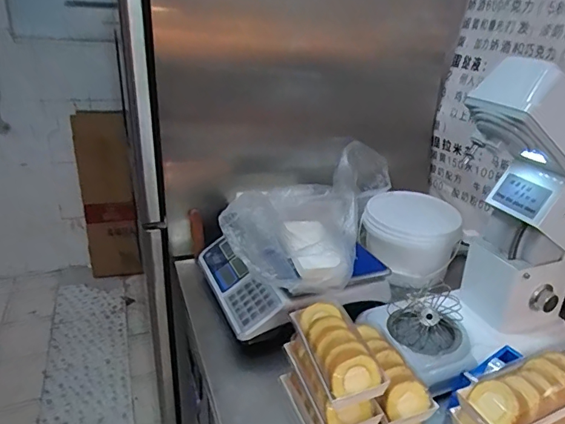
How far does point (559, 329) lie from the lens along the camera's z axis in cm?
86.0

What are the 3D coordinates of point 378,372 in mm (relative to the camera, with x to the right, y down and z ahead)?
(128, 214, 598)

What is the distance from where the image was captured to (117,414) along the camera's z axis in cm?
166.3

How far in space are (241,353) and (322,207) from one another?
0.36 metres

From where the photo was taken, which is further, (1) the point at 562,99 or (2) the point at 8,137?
(2) the point at 8,137

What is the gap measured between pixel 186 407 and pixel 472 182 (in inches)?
41.24

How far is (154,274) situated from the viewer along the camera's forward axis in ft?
3.94

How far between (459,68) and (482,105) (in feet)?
1.72

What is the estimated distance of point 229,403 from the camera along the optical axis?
0.78m

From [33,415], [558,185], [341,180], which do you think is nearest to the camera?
[558,185]

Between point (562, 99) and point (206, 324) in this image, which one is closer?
point (562, 99)

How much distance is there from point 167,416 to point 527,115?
125.9cm

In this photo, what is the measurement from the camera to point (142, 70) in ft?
3.17

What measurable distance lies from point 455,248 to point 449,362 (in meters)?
0.34

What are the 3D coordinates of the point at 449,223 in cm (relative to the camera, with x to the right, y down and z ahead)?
(38.9, 2.8, 103.1)

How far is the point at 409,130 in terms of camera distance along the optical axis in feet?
4.50

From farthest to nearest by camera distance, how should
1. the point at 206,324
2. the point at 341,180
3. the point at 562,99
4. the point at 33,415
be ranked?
the point at 33,415 → the point at 341,180 → the point at 206,324 → the point at 562,99

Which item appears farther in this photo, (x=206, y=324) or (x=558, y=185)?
(x=206, y=324)

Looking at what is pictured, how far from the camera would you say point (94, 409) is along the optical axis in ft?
5.55

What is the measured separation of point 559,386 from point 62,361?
1815 millimetres

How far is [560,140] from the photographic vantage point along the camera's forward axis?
683mm

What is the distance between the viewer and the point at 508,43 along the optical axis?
101.6 cm

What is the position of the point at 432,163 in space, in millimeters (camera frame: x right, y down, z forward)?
(443, -142, 1311)
